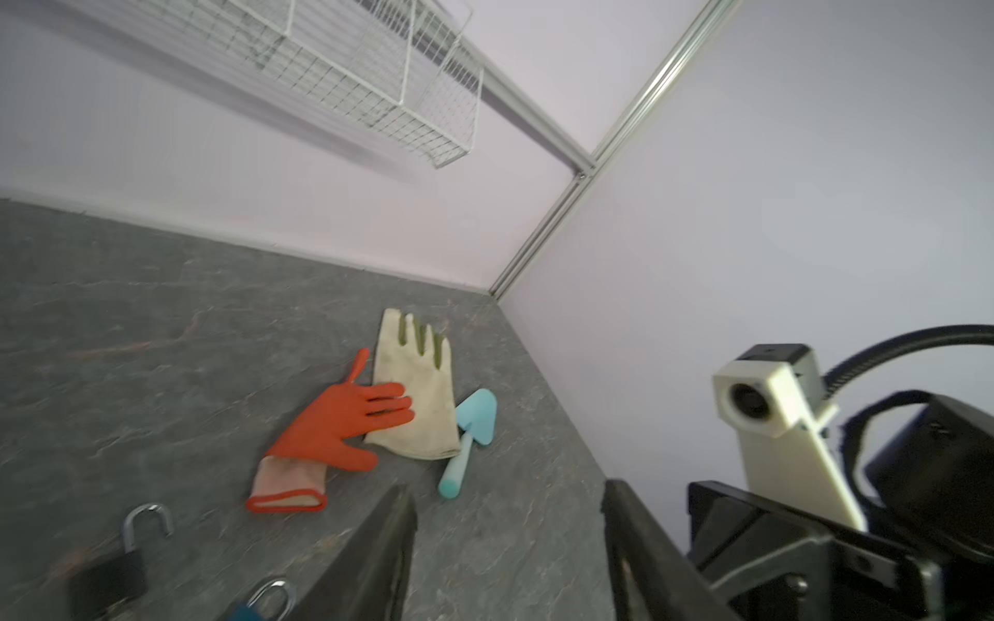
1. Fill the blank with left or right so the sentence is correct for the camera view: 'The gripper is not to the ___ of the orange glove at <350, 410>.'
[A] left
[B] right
A
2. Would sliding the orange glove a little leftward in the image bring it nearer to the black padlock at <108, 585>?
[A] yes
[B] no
A
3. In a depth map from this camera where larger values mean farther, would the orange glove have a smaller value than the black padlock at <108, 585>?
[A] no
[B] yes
A
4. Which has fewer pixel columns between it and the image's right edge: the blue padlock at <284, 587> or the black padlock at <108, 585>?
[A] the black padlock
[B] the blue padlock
B
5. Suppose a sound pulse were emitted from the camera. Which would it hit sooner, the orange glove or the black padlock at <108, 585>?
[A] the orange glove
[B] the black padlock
B
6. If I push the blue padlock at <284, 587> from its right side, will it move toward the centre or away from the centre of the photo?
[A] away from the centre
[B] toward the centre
A
